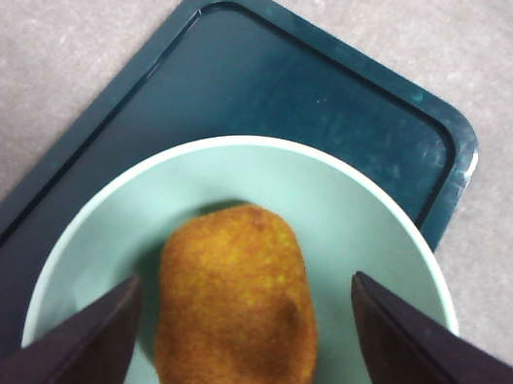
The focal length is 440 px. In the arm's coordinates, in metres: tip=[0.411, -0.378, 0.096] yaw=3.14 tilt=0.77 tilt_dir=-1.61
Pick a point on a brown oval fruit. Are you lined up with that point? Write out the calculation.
Brown oval fruit: pixel (236, 312)
Spot straight below the gripper: (250, 294)
Error right in the picture ≈ -0.004 m
Error up in the picture ≈ -0.005 m
Picture right, in the arm's axes = (cos(yaw), sin(yaw)) = (cos(3.14), sin(3.14)) = (-1.000, 0.002)
Picture up, in the arm's axes = (-sin(yaw), cos(yaw)) = (-0.002, -1.000)
Move = error right × picture right + error up × picture up = -0.004 × (-1.000, 0.002) + (-0.005) × (-0.002, -1.000) = (0.004, 0.005) m
New position = tip + move = (0.411, -0.378) + (0.004, 0.005) = (0.415, -0.373) m
Distance to move = √(0.004² + 0.005²) = 0.006 m
Lined up (within 0.02 m)? 0.006 < 0.02, so yes
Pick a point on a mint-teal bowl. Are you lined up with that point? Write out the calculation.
Mint-teal bowl: pixel (357, 210)
Spot straight below the gripper: (250, 294)
Error right in the picture ≈ 0.037 m
Error up in the picture ≈ 0.028 m
Picture right, in the arm's axes = (cos(yaw), sin(yaw)) = (cos(3.14), sin(3.14)) = (-1.000, 0.002)
Picture up, in the arm's axes = (-sin(yaw), cos(yaw)) = (-0.002, -1.000)
Move = error right × picture right + error up × picture up = 0.037 × (-1.000, 0.002) + 0.028 × (-0.002, -1.000) = (-0.037, -0.028) m
New position = tip + move = (0.411, -0.378) + (-0.037, -0.028) = (0.374, -0.406) m
Distance to move = √((-0.037)² + (-0.028)²) = 0.046 m
Lined up (within 0.02 m)? 0.046 ≥ 0.02, so no
